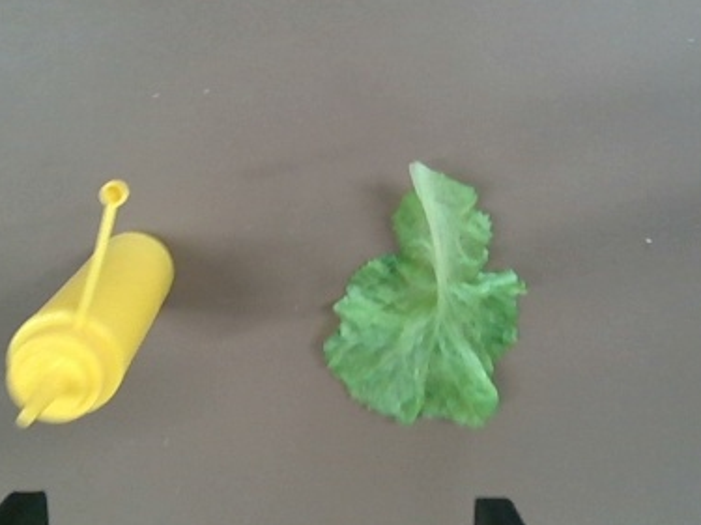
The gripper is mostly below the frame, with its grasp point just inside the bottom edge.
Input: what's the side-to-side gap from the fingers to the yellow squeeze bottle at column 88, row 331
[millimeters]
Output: Just about 80 millimeters left.
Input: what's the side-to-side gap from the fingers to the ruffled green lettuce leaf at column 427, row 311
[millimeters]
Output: Just about 79 millimeters right.
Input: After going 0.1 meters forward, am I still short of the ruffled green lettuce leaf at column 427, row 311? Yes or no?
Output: Yes
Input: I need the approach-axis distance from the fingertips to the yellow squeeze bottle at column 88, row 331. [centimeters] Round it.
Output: The yellow squeeze bottle at column 88, row 331: 13 centimeters.
